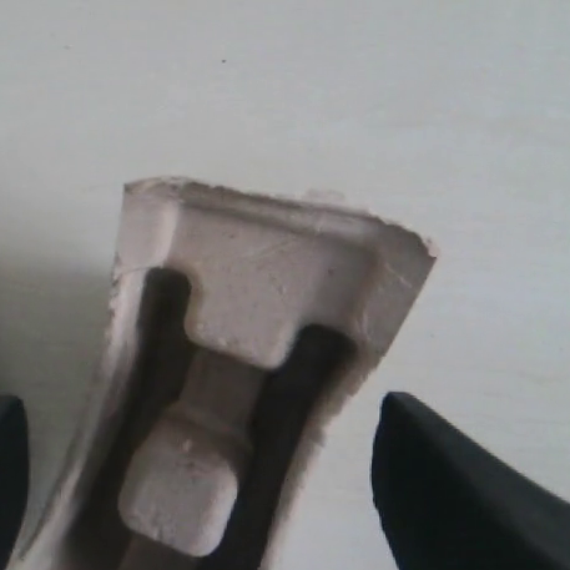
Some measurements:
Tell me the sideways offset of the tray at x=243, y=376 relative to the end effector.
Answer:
1.0 cm to the right
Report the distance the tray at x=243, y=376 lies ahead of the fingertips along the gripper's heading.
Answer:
~2.6 cm
